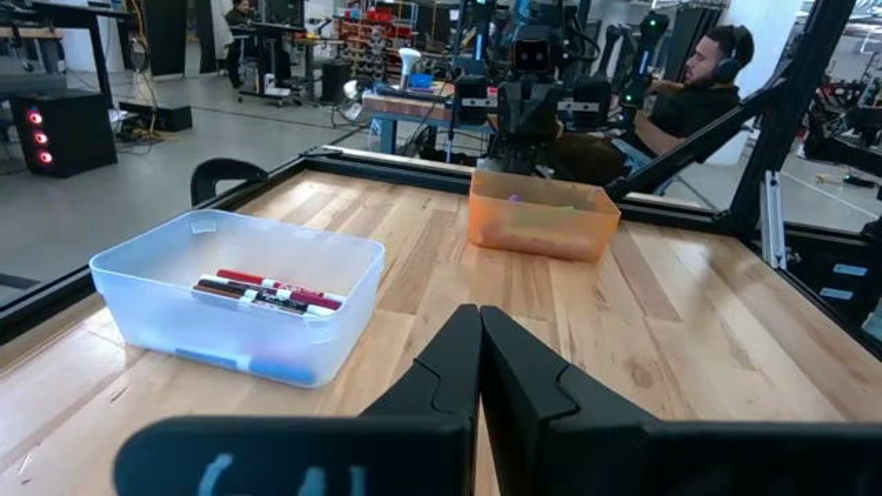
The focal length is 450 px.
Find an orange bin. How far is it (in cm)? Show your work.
Pixel: (558, 222)
Edges: (470, 206), (616, 227)
Size in the image = √((616 - 470)² + (227 - 206)²) = 148 px
Actual size ≈ 17.8 cm
Distance = focal length × actual size / size in the image = 450 × 17.8 / 148 = 54.1 cm
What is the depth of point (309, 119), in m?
5.123
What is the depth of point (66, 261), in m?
1.985
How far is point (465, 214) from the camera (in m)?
0.669
